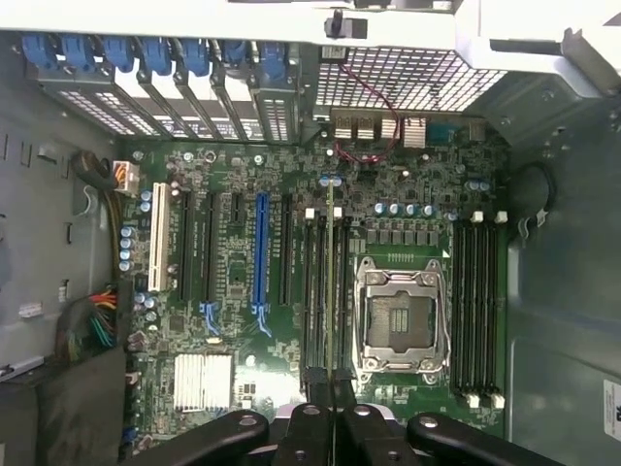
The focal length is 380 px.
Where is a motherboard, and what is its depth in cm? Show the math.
Position in the image: (229, 262)
Edges: (135, 296), (505, 281)
Size in pixels = √((505 − 135)² + (296 − 281)²) = 370 px
Physical size ≈ 30.4 cm
Depth = focal length × physical size ÷ size in pixels = 380 × 30.4 ÷ 370 = 31.2 cm
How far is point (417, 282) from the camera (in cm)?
31.4
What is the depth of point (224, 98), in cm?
22.7
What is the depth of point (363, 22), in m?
0.17
